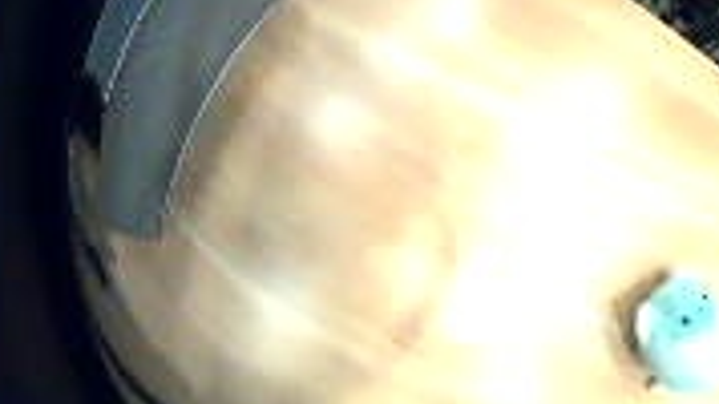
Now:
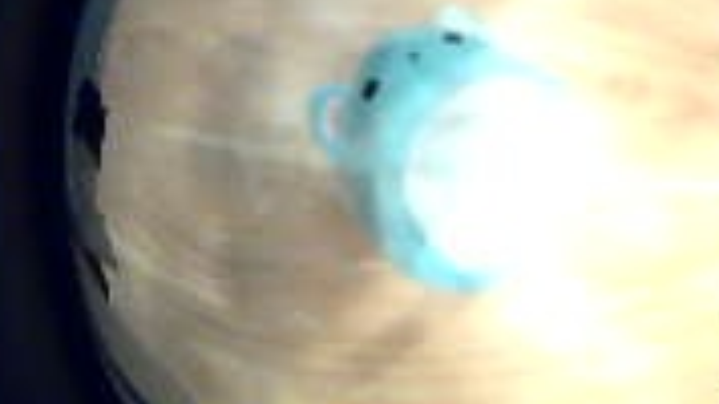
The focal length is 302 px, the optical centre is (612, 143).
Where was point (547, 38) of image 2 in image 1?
[703, 269]
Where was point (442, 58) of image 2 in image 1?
[709, 313]
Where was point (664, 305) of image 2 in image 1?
out of view
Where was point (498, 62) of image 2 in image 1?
out of view
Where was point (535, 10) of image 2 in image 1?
[700, 252]
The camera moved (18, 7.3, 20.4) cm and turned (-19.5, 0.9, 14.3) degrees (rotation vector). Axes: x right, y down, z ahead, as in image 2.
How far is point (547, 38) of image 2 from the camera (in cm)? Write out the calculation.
In image 1: (703, 269)
Lens distortion: too large to triangulate
Estimated depth: about 20.2 cm
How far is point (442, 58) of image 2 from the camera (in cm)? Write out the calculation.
In image 1: (709, 313)
Lens distortion: too large to triangulate
Estimated depth: about 10.0 cm
